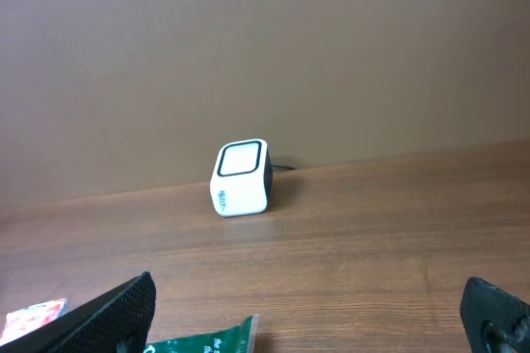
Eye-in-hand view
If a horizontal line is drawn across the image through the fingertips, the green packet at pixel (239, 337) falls below it.
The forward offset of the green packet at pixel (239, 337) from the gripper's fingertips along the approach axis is 128 mm.
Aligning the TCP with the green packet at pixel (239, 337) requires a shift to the left.
